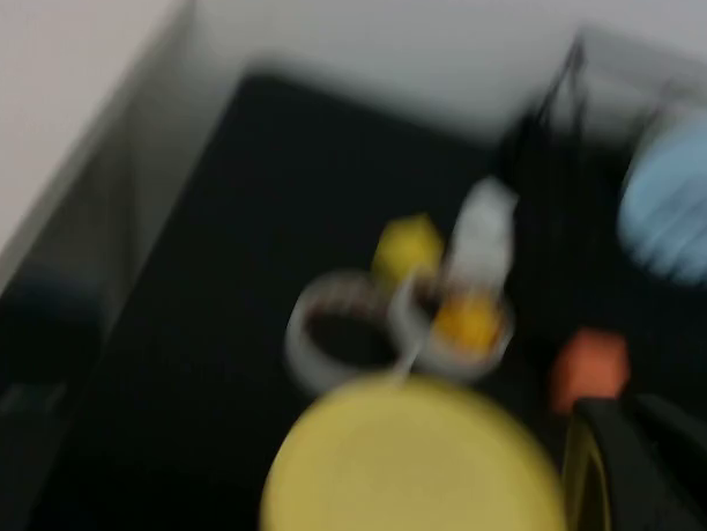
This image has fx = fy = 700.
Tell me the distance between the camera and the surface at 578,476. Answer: About 10.8 centimeters
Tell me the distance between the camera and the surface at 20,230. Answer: About 47.4 centimeters
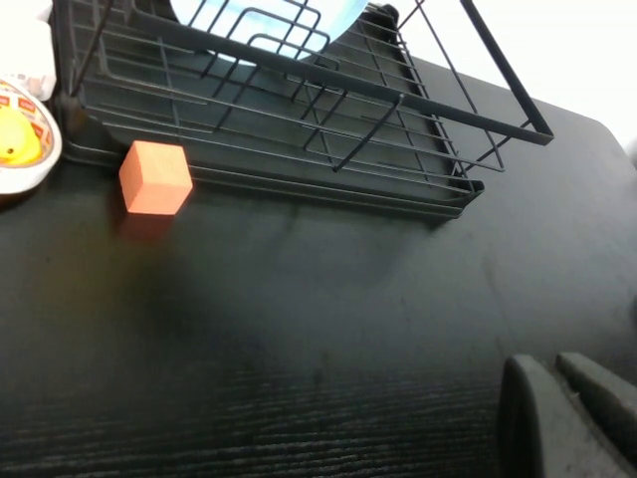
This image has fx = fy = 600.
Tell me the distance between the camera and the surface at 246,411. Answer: About 39.8 centimeters
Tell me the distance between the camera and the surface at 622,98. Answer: About 106.5 centimeters
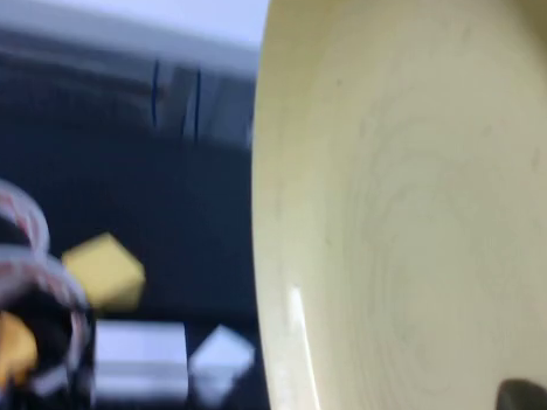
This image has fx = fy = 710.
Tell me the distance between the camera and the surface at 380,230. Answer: About 19.4 centimeters
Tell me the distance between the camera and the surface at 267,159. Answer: About 23.3 centimeters
